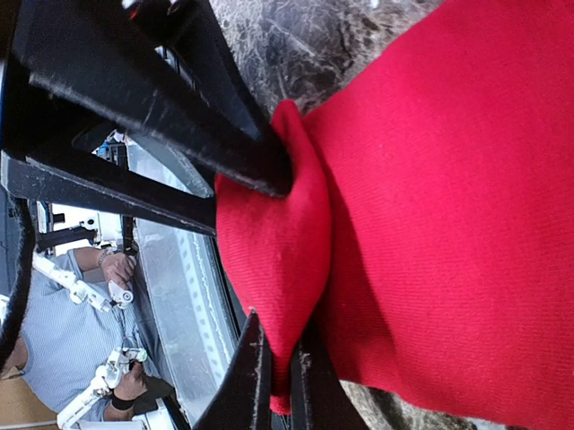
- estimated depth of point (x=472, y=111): 0.046 m.
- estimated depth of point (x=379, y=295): 0.069 m.
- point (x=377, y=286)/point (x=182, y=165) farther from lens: Point (x=182, y=165).
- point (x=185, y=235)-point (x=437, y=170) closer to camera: Point (x=437, y=170).
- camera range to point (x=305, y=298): 0.071 m.
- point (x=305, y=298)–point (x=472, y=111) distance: 0.054 m.
